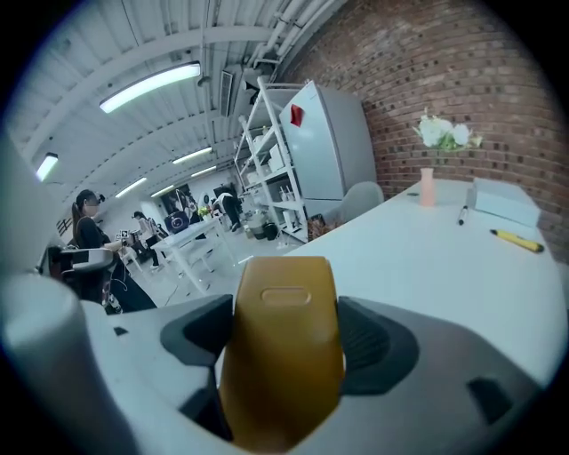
Say the depth of pixel <211, 131>. Answer in a sentence. The depth is 287 cm.
Tell me if pixel <175, 134> is beyond 460 cm from the camera. no
Estimate the camera's range to the yellow case at pixel <282, 352>. Tell me briefly. 6 cm, roughly.
